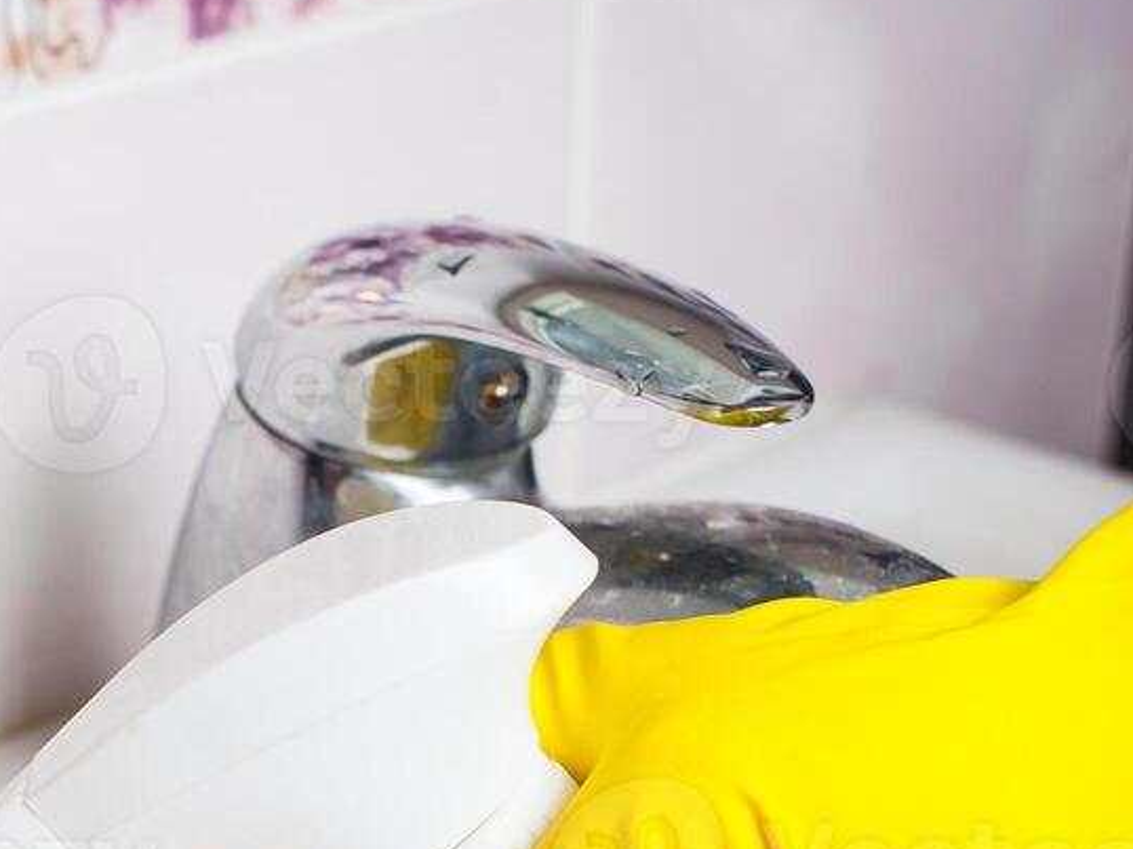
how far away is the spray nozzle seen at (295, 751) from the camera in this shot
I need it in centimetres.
~68 cm
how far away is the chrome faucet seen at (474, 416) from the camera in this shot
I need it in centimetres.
~84 cm
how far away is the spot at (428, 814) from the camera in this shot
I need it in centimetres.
~70 cm
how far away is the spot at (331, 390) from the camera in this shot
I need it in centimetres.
~83 cm
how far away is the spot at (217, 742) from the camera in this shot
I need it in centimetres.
~68 cm
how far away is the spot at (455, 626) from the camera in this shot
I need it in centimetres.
~67 cm
